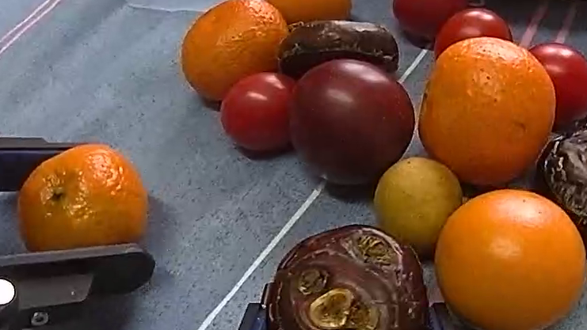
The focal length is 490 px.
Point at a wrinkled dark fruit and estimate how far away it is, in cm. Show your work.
Pixel: (347, 292)
Endpoints: (267, 315), (426, 308)
Span in the image = √((426 − 267)² + (315 − 308)²) = 159 px
Real span ≈ 3.8 cm
Depth = focal length × real span / span in the image = 490 × 3.8 / 159 = 11.7 cm
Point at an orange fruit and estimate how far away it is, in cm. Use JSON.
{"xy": [510, 260], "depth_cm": 10.5}
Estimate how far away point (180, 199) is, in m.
0.162
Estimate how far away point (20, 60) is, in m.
0.227
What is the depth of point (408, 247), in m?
0.124
